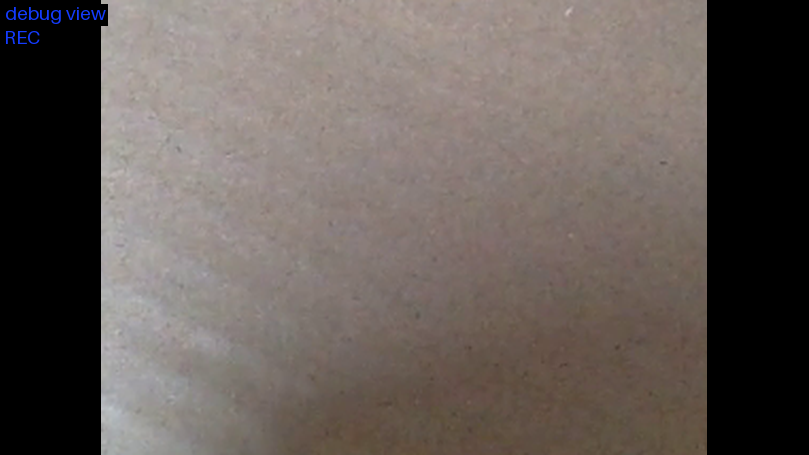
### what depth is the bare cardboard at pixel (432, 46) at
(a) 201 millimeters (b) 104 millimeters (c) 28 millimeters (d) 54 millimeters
(b) 104 millimeters

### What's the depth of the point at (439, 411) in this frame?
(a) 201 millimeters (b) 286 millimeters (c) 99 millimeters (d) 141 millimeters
(c) 99 millimeters

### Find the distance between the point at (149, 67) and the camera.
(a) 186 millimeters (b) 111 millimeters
(b) 111 millimeters

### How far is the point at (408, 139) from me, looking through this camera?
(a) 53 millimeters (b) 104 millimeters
(b) 104 millimeters

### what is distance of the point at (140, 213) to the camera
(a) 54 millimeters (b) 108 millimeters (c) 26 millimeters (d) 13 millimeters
(b) 108 millimeters

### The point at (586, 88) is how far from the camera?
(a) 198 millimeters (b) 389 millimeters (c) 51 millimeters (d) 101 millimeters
(d) 101 millimeters

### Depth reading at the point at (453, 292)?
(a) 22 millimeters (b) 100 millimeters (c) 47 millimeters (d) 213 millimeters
(b) 100 millimeters

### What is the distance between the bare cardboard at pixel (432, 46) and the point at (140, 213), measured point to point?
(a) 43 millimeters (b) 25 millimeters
(a) 43 millimeters

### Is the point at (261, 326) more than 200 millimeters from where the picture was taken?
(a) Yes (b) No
(b) No

